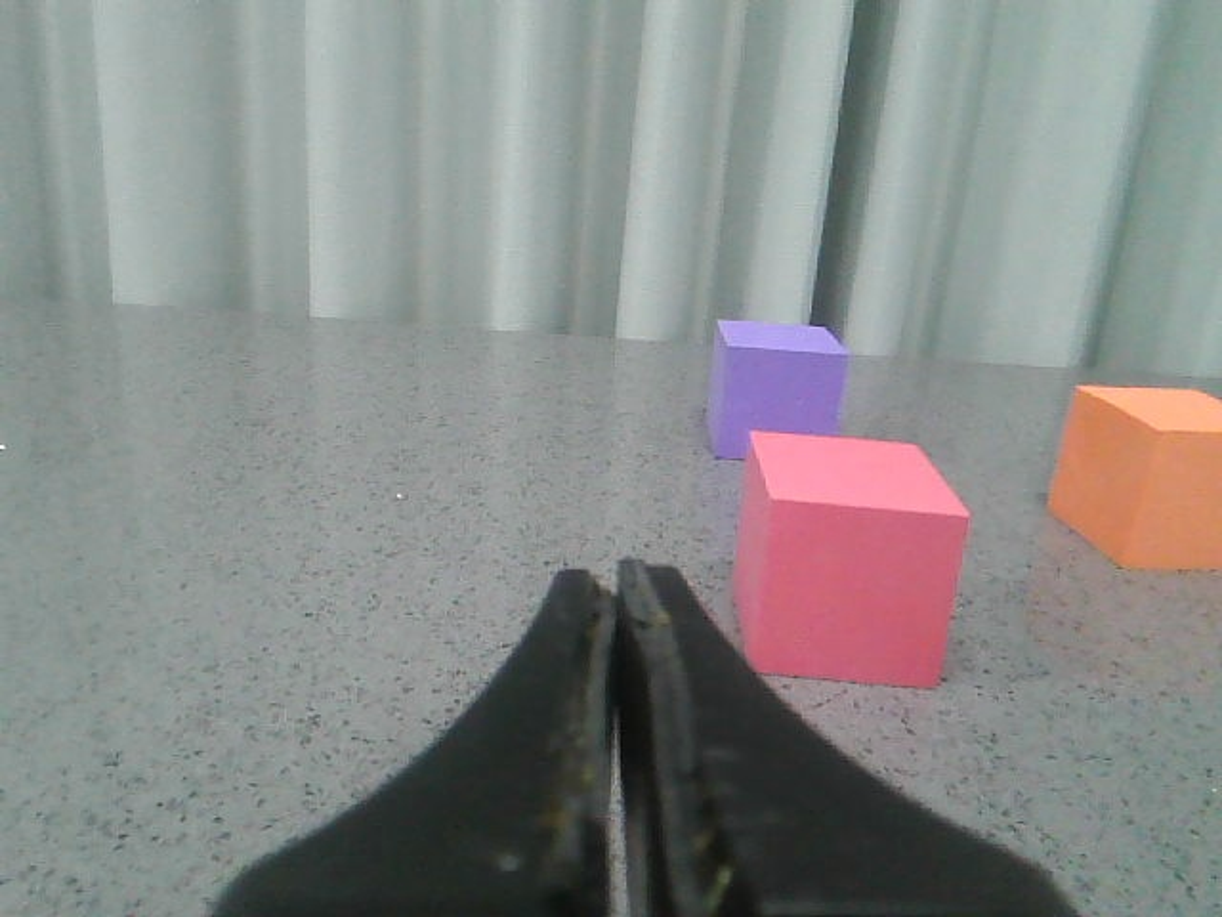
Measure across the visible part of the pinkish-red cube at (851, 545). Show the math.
Real size ≈ 8.4 cm
Opposite edges: (838, 679), (862, 437)
Size in the image = √((862 − 838)² + (679 − 437)²) = 243 px
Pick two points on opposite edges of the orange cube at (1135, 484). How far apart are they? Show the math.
Real size ≈ 8.2 cm
Opposite edges: (1135, 386), (1135, 568)
Size in the image = 568 − 386 = 182 px
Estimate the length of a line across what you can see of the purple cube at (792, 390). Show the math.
Real size ≈ 6.7 cm
Opposite edges: (711, 390), (844, 390)
Size in the image = 844 − 711 = 133 px
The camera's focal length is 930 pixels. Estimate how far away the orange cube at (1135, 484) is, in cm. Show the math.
Depth = focal length × real size / size in the image = 930 × 8.2 / 182 = 41.9 cm
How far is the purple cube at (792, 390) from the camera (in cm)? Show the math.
Depth = focal length × real size / size in the image = 930 × 6.7 / 133 = 46.8 cm
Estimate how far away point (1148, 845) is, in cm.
24.0
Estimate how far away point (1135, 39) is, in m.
0.642
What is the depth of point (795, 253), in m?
0.693
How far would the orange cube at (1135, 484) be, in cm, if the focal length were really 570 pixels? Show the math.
Depth = focal length × real size / size in the image = 570 × 8.2 / 182 = 25.7 cm
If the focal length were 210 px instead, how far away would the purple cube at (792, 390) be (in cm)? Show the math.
Depth = focal length × real size / size in the image = 210 × 6.7 / 133 = 10.6 cm
